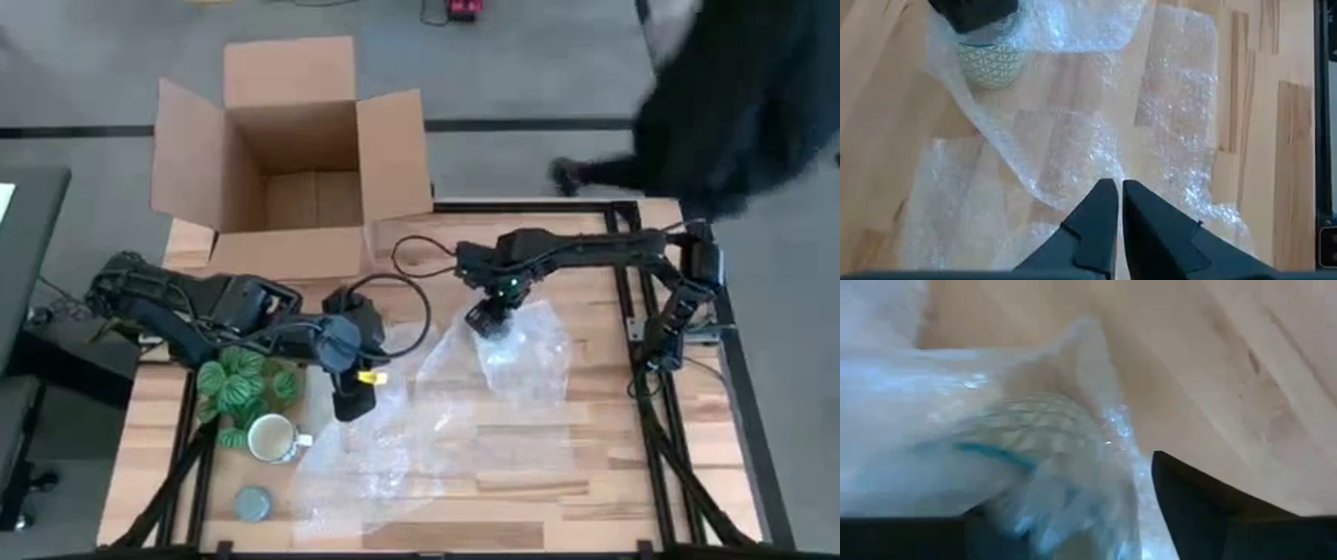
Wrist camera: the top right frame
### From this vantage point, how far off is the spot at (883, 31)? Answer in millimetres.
The spot at (883, 31) sits about 441 mm away.

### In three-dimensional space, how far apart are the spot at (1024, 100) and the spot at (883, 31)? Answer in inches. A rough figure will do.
They're about 8 in apart.

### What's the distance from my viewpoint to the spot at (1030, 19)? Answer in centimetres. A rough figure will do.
47 cm, roughly.

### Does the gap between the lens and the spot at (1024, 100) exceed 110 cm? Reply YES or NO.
NO

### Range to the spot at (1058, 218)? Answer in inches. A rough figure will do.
It's roughly 15 in from the lens.

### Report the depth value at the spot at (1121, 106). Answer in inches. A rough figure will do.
Somewhere near 17 in.

